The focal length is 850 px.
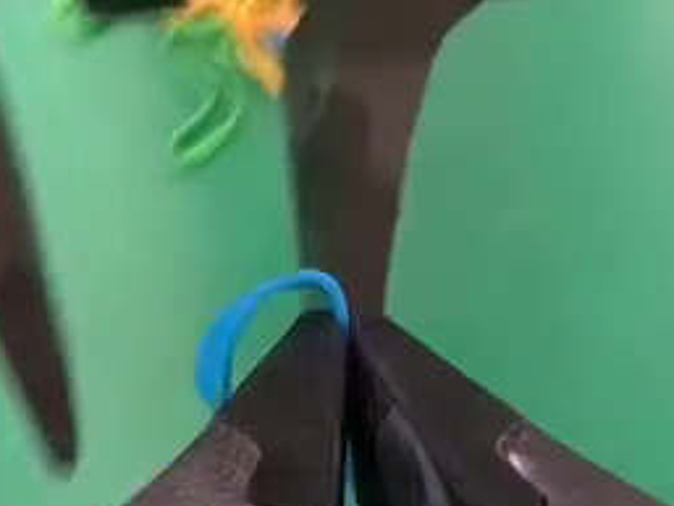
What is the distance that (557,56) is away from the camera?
34.8 centimetres

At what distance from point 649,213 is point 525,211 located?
0.042 m

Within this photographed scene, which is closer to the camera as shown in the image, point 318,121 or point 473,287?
point 318,121

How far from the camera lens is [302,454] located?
0.069m

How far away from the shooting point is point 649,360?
0.281 meters

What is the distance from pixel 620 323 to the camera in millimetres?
287

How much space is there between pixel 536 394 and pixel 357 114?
0.167 meters

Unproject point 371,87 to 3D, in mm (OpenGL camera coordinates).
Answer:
(5, 26, -134)

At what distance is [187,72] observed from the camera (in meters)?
0.346

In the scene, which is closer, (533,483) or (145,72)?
(533,483)

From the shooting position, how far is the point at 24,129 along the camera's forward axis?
1.103ft

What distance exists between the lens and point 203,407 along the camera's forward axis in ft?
0.902

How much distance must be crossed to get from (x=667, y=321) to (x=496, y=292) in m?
0.055

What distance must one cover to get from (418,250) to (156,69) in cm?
13.8

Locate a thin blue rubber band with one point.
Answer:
(263, 323)

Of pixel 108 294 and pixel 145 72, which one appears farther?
pixel 145 72

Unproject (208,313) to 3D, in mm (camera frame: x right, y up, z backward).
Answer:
(-45, -21, -292)

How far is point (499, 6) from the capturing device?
363 millimetres
